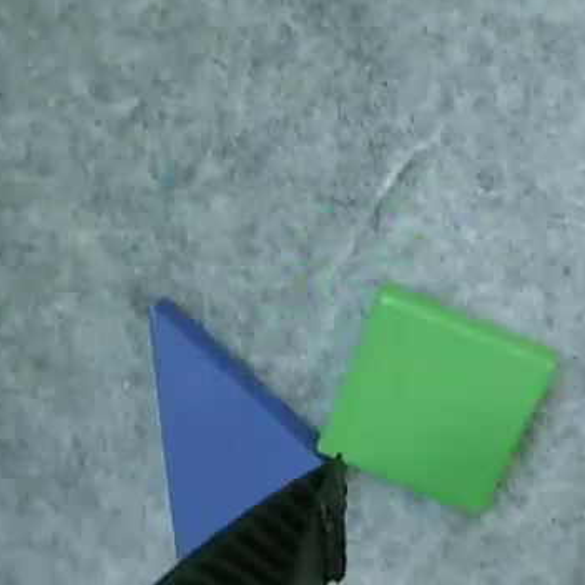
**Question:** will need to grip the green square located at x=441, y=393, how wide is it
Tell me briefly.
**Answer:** The green square located at x=441, y=393: about 3.5 cm.

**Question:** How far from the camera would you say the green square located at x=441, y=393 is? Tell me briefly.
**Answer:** Close to 14.0 cm.

